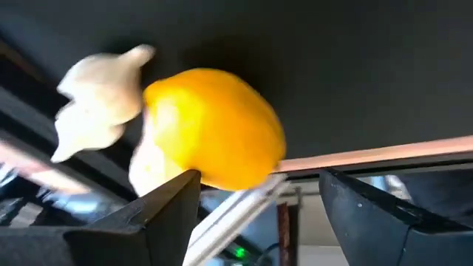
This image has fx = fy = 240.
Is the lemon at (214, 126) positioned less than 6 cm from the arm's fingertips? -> Yes
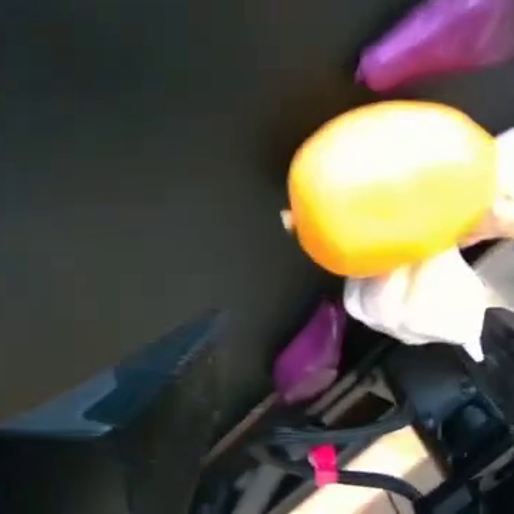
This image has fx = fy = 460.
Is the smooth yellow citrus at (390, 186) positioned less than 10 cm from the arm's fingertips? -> Yes
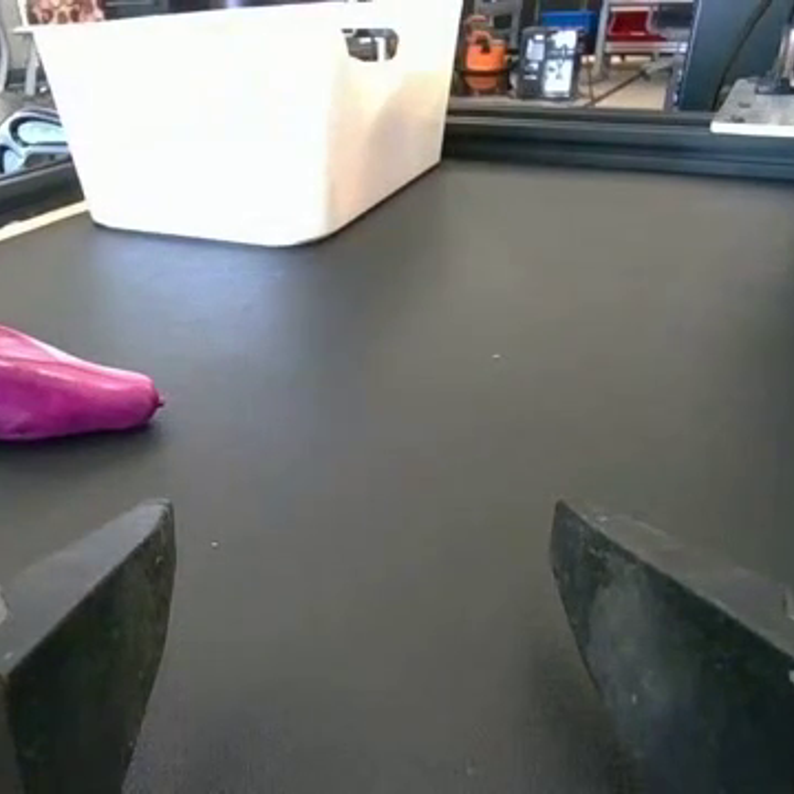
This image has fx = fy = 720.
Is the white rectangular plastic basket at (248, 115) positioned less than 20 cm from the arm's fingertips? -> No
